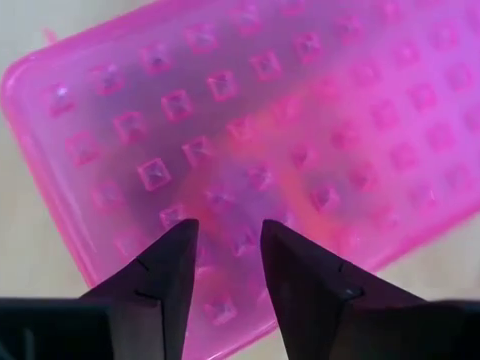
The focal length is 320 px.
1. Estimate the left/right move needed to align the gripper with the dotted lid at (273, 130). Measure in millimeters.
25 millimeters right.
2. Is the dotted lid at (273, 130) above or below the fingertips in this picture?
The dotted lid at (273, 130) appears above the fingertips in the picture.
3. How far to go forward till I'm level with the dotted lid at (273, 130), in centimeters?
Around 5.2 centimeters to go.
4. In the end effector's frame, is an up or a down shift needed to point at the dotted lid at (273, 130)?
Move up.
